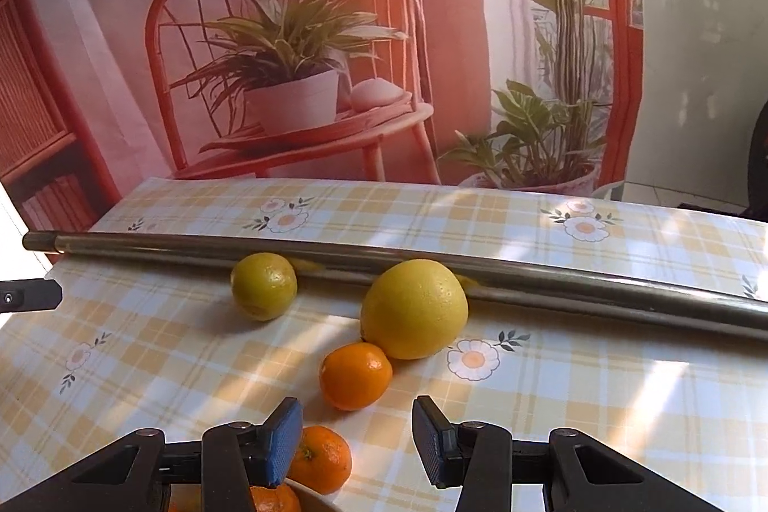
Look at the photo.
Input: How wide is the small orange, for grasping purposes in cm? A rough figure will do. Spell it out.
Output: four centimetres
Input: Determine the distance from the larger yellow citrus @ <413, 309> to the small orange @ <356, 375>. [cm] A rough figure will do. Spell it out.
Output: five centimetres
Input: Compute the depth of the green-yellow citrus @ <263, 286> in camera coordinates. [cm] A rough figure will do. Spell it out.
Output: twenty-seven centimetres
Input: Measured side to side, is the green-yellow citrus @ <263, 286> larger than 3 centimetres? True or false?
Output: true
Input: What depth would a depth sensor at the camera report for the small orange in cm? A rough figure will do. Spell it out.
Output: twenty-two centimetres
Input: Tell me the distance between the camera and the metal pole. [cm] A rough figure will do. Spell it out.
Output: twenty-four centimetres
